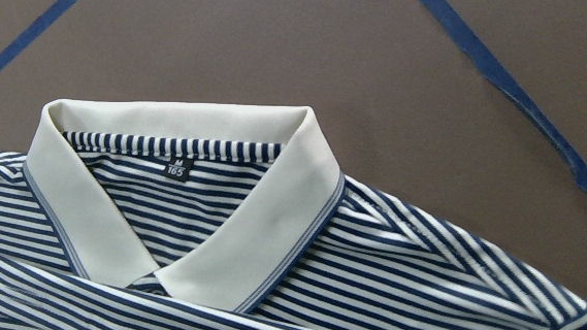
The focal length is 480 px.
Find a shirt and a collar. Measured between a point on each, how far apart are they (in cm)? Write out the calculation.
Shirt: at (166, 244), depth ≈ 26.3 cm
Collar: at (228, 274), depth ≈ 24.0 cm
Offset in the image plane ≈ 3.7 cm
Depth offset = 26.3 - 24.0 = 2.3 cm
Total distance = sqrt(offset in the image plane^2 + depth offset^2) = sqrt(3.7^2 + 2.3^2) = 4.4 cm
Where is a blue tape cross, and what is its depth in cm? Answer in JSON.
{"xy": [485, 61], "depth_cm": 23.4}
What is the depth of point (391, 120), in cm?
24.5
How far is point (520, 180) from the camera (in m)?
0.227
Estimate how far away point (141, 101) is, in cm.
28.3
